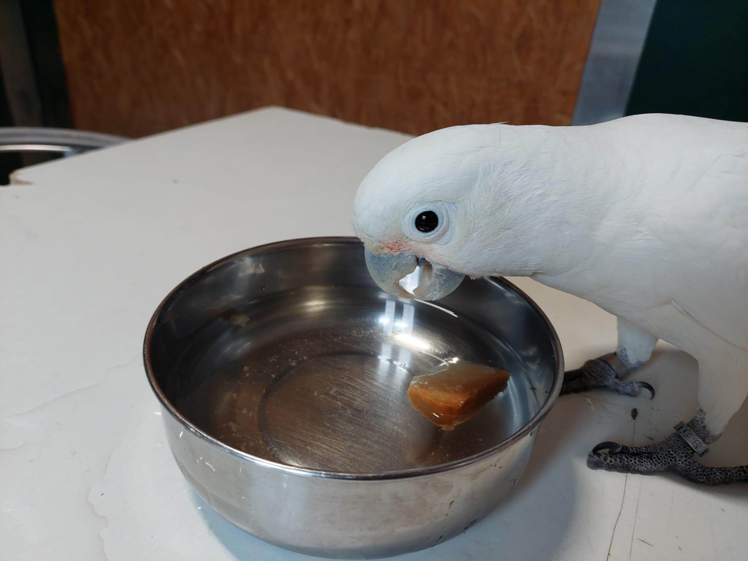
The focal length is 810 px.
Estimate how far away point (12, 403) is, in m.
0.298
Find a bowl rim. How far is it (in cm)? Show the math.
Position in the image: (322, 473)
Endpoints: (143, 350), (547, 413)
Size in pixels = √((547 − 143)² + (413 − 350)²) = 409 px
Actual size ≈ 12.0 cm
Distance from the camera = focal length × actual size / size in pixels = 810 × 12.0 / 409 = 23.8 cm
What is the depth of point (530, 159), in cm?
26.2
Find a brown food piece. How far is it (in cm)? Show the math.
Position in the image: (455, 392)
Endpoints: (411, 404), (508, 376)
Size in pixels = √((508 − 411)² + (404 − 376)²) = 101 px
Actual size ≈ 3.7 cm
Distance from the camera = focal length × actual size / size in pixels = 810 × 3.7 / 101 = 29.7 cm
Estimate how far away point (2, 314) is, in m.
0.344
